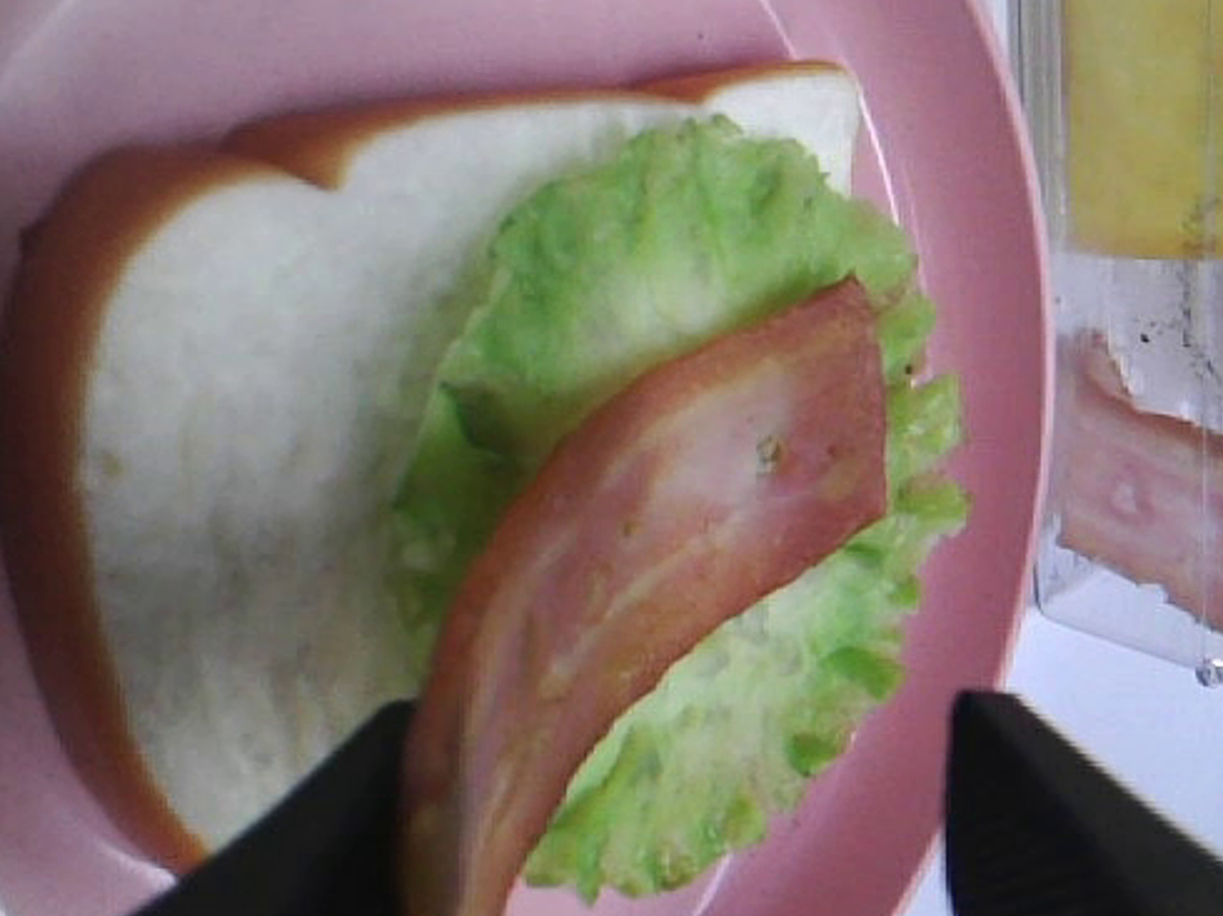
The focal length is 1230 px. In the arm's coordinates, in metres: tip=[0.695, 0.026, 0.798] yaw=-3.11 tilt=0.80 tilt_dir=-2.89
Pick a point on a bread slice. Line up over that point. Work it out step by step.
Bread slice: pixel (215, 328)
Where the gripper would land: (558, 721)
Error right in the picture ~ -0.023 m
Error up in the picture ~ 0.042 m
Picture right, in the arm's axes = (cos(yaw), sin(yaw)) = (cos(-3.11), sin(-3.11)) = (-1.000, -0.032)
Picture up, in the arm's axes = (-sin(yaw), cos(yaw)) = (0.032, -1.000)
Move = error right * picture right + error up * picture up = -0.023 * (-1.000, -0.032) + 0.042 * (0.032, -1.000) = (0.024, -0.041) m
New position = tip + move = (0.695, 0.026) + (0.024, -0.041) = (0.719, -0.015) m
Distance to move = sqrt(0.024**2 + (-0.041)**2) = 0.048 m
Lined up before moving (within 0.02 m)? 0.048 >= 0.02, so no
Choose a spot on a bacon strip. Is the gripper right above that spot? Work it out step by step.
Bacon strip: pixel (715, 477)
Where the gripper would land: (558, 721)
Error right in the picture ~ 0.043 m
Error up in the picture ~ 0.019 m
Picture right, in the arm's axes = (cos(yaw), sin(yaw)) = (cos(-3.11), sin(-3.11)) = (-1.000, -0.032)
Picture up, in the arm's axes = (-sin(yaw), cos(yaw)) = (0.032, -1.000)
Move = error right * picture right + error up * picture up = 0.043 * (-1.000, -0.032) + 0.019 * (0.032, -1.000) = (-0.042, -0.020) m
New position = tip + move = (0.695, 0.026) + (-0.042, -0.020) = (0.653, 0.006) m
Distance to move = sqrt((-0.042)**2 + (-0.020)**2) = 0.047 m
Lined up (within 0.02 m)? 0.047 >= 0.02, so no
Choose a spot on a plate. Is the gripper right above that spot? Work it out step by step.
Plate: pixel (56, 38)
Where the gripper would land: (558, 721)
Error right in the picture ~ -0.031 m
Error up in the picture ~ 0.070 m
Picture right, in the arm's axes = (cos(yaw), sin(yaw)) = (cos(-3.11), sin(-3.11)) = (-1.000, -0.032)
Picture up, in the arm's axes = (-sin(yaw), cos(yaw)) = (0.032, -1.000)
Move = error right * picture right + error up * picture up = -0.031 * (-1.000, -0.032) + 0.070 * (0.032, -1.000) = (0.033, -0.069) m
New position = tip + move = (0.695, 0.026) + (0.033, -0.069) = (0.728, -0.043) m
Distance to move = sqrt(0.033**2 + (-0.069)**2) = 0.076 m
Lined up (within 0.02 m)? 0.076 >= 0.02, so no
